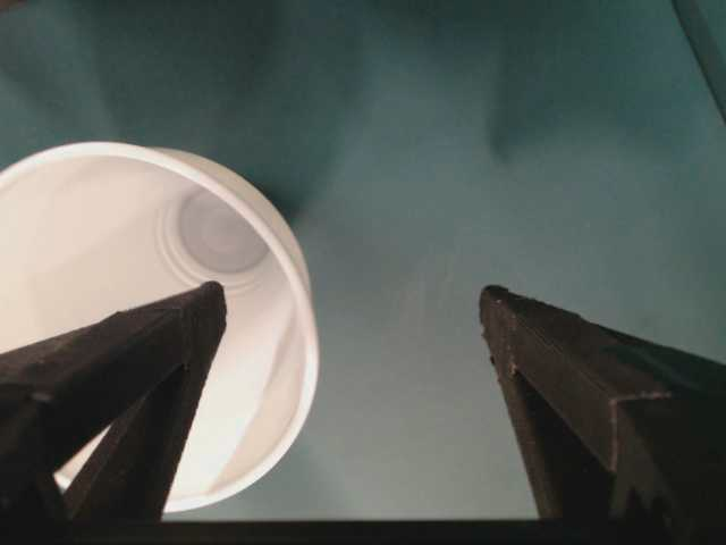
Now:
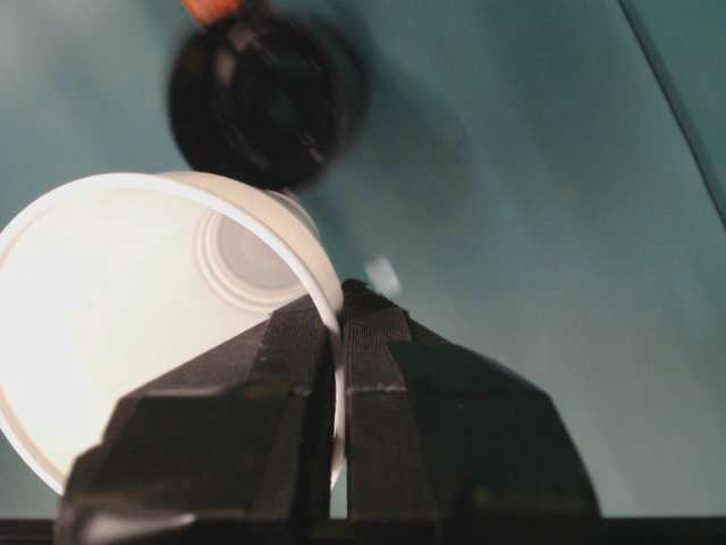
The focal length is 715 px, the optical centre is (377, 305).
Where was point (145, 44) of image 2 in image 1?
out of view
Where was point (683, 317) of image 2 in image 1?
[658, 231]
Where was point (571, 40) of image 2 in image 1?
out of view
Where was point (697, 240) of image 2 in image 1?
[680, 93]
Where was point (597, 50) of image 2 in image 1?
out of view
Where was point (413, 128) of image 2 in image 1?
out of view
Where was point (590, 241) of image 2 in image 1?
[498, 104]
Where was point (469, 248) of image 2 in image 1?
[290, 128]
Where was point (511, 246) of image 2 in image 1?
[362, 122]
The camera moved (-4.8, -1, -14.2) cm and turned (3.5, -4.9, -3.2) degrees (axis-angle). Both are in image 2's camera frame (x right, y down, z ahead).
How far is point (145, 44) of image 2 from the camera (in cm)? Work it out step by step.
Match in image 1: out of view, so can't triangulate
Depth by eye: about 33.5 cm
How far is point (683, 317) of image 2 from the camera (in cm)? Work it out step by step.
Match in image 1: (658, 231)
Lens distortion: small
Corrected for the turn = (658, 231) rotated by (-3.5, 4.9, 3.2) degrees = (733, 291)
Disparity in x = 733 - 683 = 50 px
Pixels from centre = 733 - 377 = 356 px
Depth = (focal length * move right - pixels from centre * move ahead) / disparity = (715 * (-4.8) - 356 * (-14.2)) / 50 = (-3432 - (-5055.2)) / 50 = 1623.2 / 50 = 32.5 cm
